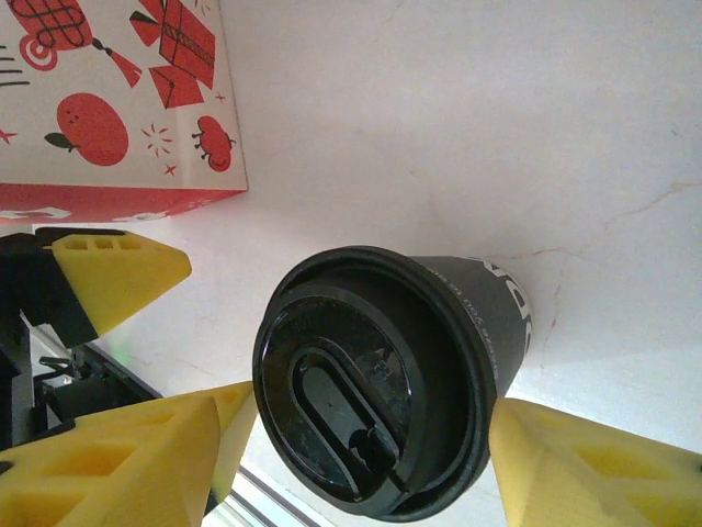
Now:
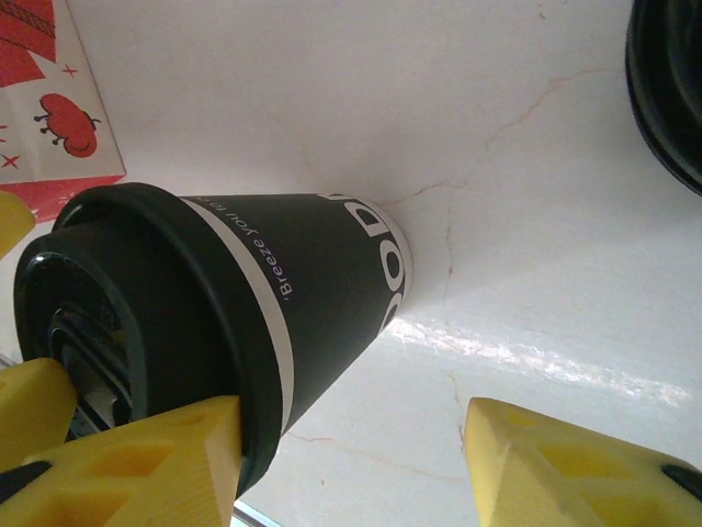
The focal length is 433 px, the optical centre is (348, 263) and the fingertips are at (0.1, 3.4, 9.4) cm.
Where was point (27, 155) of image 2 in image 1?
[182, 165]
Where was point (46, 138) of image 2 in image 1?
[197, 153]
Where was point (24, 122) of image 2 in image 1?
[184, 138]
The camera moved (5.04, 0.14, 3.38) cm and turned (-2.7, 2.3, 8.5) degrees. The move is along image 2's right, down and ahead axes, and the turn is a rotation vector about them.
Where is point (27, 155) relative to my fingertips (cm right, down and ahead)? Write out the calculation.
Match in image 1: (182, 165)
Lens distortion: small
Corrected for the turn = (182, 165) rotated by (2.7, -2.3, -8.5) degrees = (145, 169)
Parallax in x = 145 - 27 = 118 px
Pixels from centre = 145 - 348 = -203 px
Depth = (focal length * move right - pixels from centre * move ahead) / parallax = (433 * 5.04 - (-203) * 3.38) / 118 = (2182.32 - (-686.14)) / 118 = 2868.46 / 118 = 24.3 cm
Right of the camera ≈ -18.3 cm
Down from the camera ≈ -6.2 cm
From the fingertips = (right, down, depth) - fingertips = (-18.3, -6.2, 24.3) - (0.1, 3.4, 9.4) = (-18.4, -9.6, 14.9) cm
Between the fingers? no
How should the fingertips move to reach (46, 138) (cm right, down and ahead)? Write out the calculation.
Match in image 1: (197, 153)
Lens distortion: small
Corrected for the turn = (197, 153) rotated by (2.7, -2.3, -8.5) degrees = (159, 155)
Parallax in x = 159 - 46 = 113 px
Pixels from centre = 159 - 348 = -189 px
Depth = (focal length * move right - pixels from centre * move ahead) / parallax = (433 * 5.04 - (-189) * 3.38) / 113 = (2182.32 - (-638.82)) / 113 = 2821.14 / 113 = 25.0 cm
Right of the camera ≈ -17.7 cm
Down from the camera ≈ -7.3 cm
From the fingertips = (right, down, depth) - fingertips = (-17.7, -7.3, 25.0) - (0.1, 3.4, 9.4) = (-17.8, -10.7, 15.6) cm
Between the fingers? no
